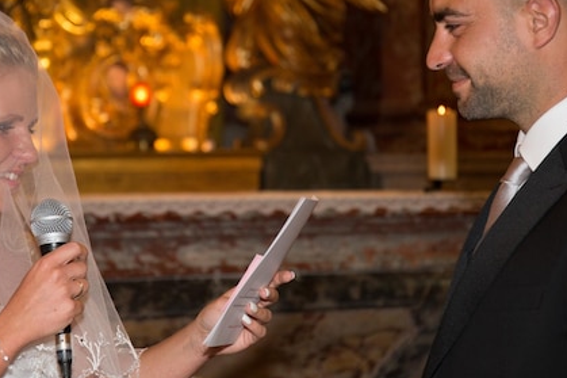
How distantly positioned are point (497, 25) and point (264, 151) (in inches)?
183

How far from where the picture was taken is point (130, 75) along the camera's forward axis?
6724mm

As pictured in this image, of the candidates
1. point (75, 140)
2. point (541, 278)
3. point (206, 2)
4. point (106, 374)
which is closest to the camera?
point (541, 278)

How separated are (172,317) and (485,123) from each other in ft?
8.78

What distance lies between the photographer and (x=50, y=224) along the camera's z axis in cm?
244

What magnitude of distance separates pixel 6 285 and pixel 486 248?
3.72 feet

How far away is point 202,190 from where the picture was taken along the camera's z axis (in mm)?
6793

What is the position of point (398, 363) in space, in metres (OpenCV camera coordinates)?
(0.50, 0.76, 5.43)

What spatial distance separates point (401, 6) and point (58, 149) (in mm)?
4775

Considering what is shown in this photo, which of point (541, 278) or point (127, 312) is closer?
point (541, 278)

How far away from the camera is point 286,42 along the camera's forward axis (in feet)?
23.6

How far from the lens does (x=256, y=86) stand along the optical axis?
284 inches

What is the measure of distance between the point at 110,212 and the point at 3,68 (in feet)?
7.29

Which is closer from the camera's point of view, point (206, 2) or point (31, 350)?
point (31, 350)

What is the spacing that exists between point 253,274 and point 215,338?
20 centimetres

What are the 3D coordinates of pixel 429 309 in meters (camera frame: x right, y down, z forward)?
(0.64, 0.53, 5.47)

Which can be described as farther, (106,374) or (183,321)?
(183,321)

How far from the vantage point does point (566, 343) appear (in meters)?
2.27

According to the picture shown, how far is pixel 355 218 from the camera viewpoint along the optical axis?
527cm

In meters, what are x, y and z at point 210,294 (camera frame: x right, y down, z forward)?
(-0.30, 0.44, 5.08)

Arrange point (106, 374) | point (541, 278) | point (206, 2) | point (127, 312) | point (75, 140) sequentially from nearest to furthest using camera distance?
point (541, 278), point (106, 374), point (127, 312), point (75, 140), point (206, 2)

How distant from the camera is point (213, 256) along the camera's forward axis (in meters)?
5.09

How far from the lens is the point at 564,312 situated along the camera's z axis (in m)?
2.26
